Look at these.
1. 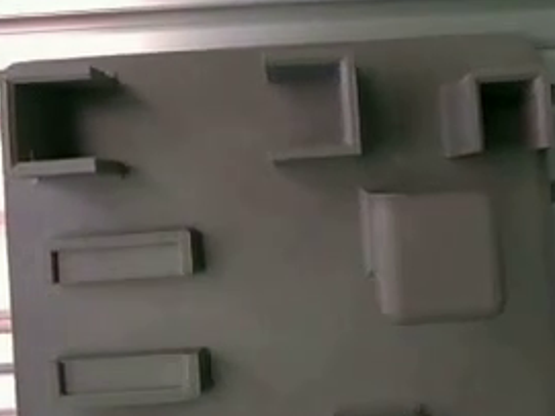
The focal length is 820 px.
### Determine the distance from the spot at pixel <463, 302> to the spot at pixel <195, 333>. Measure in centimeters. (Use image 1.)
16.3 cm

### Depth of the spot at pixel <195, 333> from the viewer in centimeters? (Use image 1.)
32.6 cm

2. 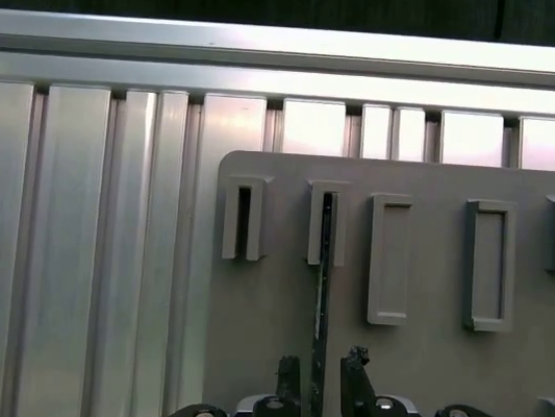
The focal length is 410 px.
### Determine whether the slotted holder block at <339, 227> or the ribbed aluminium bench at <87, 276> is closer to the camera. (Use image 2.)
the slotted holder block

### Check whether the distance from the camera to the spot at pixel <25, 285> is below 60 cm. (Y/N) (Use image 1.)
Y

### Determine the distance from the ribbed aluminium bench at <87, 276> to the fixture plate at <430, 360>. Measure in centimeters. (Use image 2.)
17.0 cm

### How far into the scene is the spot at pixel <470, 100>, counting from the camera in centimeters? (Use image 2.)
20.2 cm

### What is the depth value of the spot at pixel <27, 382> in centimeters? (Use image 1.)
32.9 cm

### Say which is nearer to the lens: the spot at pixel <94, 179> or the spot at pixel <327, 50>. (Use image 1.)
the spot at pixel <327, 50>

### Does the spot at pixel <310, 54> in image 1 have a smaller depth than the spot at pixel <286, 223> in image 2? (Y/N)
N

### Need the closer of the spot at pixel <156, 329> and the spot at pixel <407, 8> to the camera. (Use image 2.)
the spot at pixel <156, 329>

